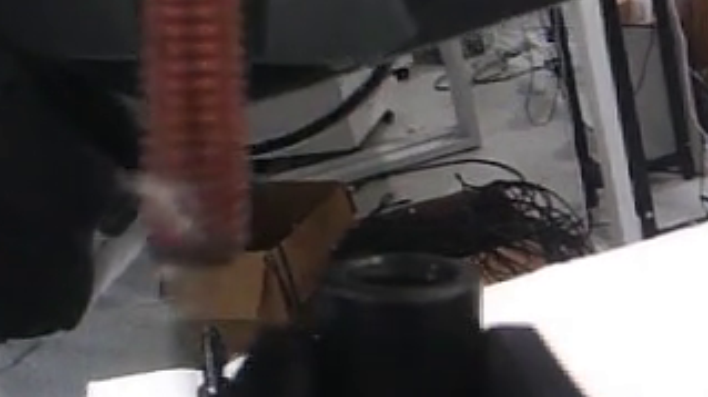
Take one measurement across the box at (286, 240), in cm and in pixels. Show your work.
Physical span ≈ 40.2 cm
Endpoints: (201, 328), (341, 185)
Span in pixels = sqrt((341 - 201)^2 + (328 - 185)^2) = 200 px
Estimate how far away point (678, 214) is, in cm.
226.1
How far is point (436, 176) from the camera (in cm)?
275.6
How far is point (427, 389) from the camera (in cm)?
10.6
